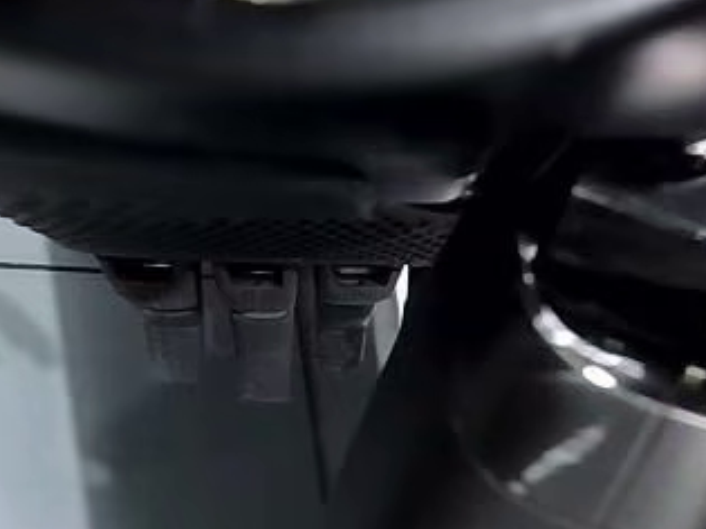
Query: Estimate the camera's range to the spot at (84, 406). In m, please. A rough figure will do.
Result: 0.50 m.
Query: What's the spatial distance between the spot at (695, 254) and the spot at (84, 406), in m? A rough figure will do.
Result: 0.50 m.
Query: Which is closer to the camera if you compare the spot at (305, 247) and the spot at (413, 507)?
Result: The spot at (413, 507).
